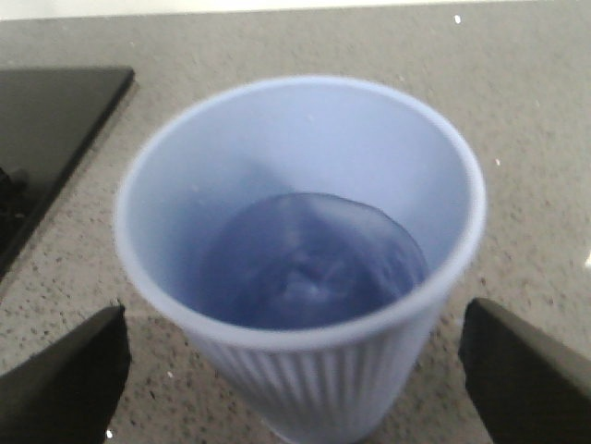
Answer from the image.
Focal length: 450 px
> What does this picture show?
A light blue cup with ribbed sides stands on a speckled grey surface between two dark gripper fingers, with a flat black object at the left edge.
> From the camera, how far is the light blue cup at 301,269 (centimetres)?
16.0 cm
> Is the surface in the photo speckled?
Yes, it is covered in small dark and light specks.
